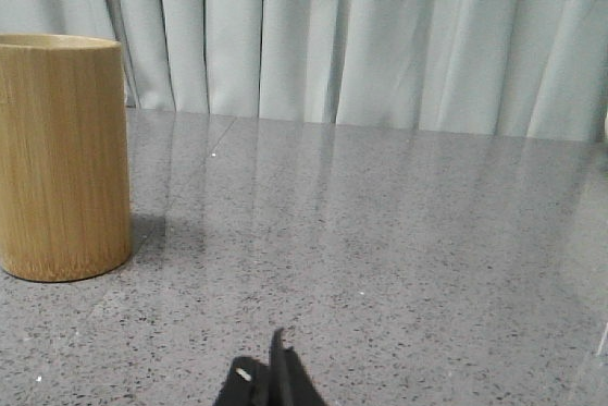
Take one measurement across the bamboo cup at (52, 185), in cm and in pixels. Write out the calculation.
Physical size ~ 15.0 cm
Endpoints: (41, 35), (60, 280)
Size in the image = sqrt((60 - 41)**2 + (280 - 35)**2) = 246 px
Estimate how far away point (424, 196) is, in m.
0.491
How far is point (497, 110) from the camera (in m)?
0.715
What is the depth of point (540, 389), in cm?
25.1
